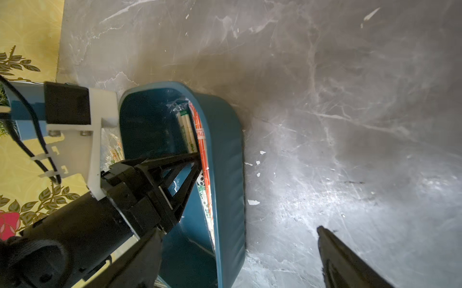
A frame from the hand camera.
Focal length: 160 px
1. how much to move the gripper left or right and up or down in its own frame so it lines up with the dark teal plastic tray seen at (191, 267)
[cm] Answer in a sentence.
The sideways and vertical offset from the gripper's axis to the dark teal plastic tray seen at (191, 267) is 6.6cm left and 18.3cm down.
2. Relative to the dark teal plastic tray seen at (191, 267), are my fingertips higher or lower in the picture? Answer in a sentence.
In the picture, the fingertips appear higher than the dark teal plastic tray seen at (191, 267).
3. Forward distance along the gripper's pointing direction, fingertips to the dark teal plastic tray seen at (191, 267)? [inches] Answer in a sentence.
The gripper's remaining advance to be level with the dark teal plastic tray seen at (191, 267) is 3.2in.
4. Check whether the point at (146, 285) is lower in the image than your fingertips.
Yes.
